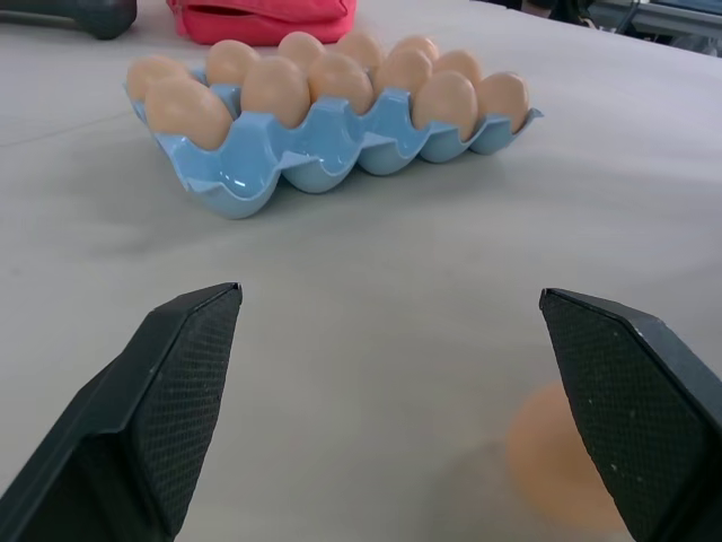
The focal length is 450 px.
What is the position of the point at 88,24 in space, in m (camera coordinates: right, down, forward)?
(-0.256, -0.235, 0.417)

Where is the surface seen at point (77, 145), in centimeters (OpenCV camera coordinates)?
(-17.5, -7.9, 27.5)

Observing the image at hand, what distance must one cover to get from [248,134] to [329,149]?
0.045 m

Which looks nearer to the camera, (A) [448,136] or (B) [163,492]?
(B) [163,492]

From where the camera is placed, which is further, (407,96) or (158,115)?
(407,96)

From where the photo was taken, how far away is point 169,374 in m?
0.065

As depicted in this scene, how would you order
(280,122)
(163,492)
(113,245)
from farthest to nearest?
(280,122), (113,245), (163,492)

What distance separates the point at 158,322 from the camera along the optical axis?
2.87 inches

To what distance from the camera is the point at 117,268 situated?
191mm

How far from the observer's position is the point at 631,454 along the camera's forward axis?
7.0cm

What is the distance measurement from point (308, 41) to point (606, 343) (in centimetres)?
28.7

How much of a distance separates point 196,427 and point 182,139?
18.0 centimetres

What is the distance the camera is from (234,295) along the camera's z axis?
9.7 cm

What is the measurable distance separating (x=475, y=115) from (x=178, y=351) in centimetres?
25.1

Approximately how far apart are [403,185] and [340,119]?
0.173 ft

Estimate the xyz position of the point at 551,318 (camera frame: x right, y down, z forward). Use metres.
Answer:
(0.043, 0.010, 0.100)

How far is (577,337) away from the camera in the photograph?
8.7 cm

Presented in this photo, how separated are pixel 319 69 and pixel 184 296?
217 mm

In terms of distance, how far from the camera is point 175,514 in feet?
0.223

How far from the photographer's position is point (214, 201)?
203 mm

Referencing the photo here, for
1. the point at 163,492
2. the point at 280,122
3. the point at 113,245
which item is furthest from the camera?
the point at 280,122

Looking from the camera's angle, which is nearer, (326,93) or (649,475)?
(649,475)

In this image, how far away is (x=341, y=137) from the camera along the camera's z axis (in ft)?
0.810
